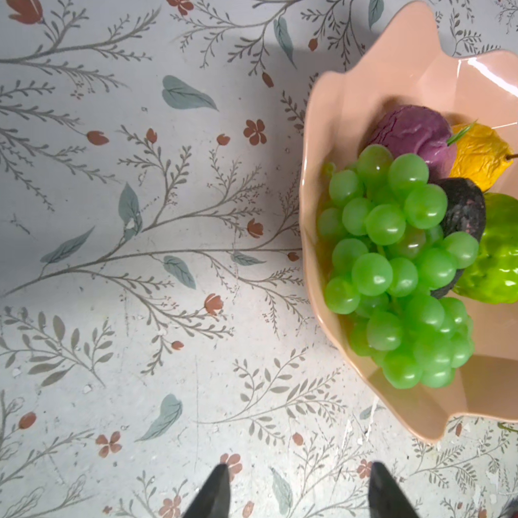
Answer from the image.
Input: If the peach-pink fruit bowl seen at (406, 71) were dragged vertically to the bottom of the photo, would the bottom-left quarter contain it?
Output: no
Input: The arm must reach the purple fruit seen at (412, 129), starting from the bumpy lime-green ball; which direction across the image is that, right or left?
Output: left
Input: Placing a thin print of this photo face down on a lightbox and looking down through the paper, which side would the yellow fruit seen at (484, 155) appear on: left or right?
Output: left
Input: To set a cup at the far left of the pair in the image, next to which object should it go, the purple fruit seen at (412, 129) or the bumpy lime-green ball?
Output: the purple fruit
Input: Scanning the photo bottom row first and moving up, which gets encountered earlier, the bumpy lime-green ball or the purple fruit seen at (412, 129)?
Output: the bumpy lime-green ball
